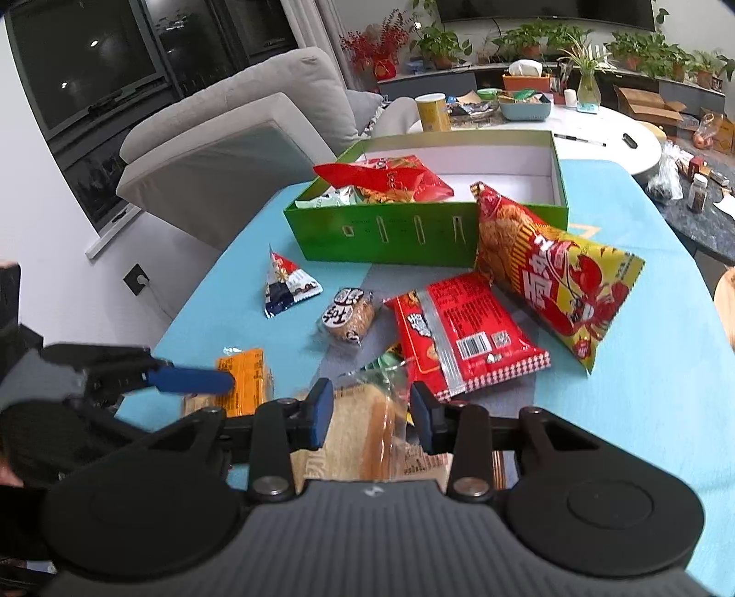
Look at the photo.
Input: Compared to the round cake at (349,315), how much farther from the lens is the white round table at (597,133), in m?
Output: 0.411
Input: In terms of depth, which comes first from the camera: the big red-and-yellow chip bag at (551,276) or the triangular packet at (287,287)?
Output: big red-and-yellow chip bag
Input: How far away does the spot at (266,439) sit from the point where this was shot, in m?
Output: 0.073
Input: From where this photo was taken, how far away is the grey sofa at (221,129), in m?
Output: 0.496
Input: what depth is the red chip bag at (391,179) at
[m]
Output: 0.331
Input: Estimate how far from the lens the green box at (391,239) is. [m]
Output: 0.317
